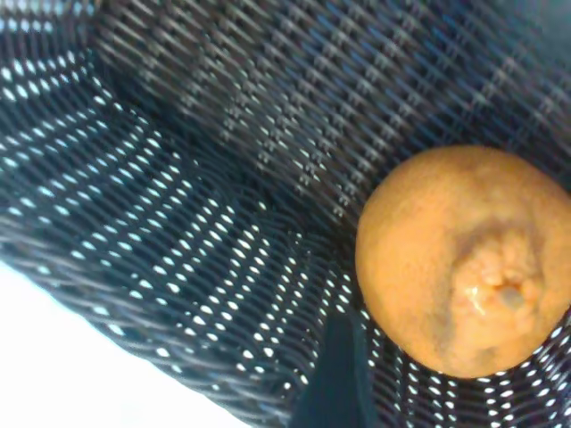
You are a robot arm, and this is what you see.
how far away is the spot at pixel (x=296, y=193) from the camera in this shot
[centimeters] 22.5 cm
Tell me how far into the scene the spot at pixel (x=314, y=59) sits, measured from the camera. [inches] 8.2 in
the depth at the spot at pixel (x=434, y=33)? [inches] 7.9 in
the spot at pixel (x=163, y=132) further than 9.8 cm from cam Yes
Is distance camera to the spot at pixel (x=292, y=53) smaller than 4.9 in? No
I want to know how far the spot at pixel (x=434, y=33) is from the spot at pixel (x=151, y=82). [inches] 5.2 in
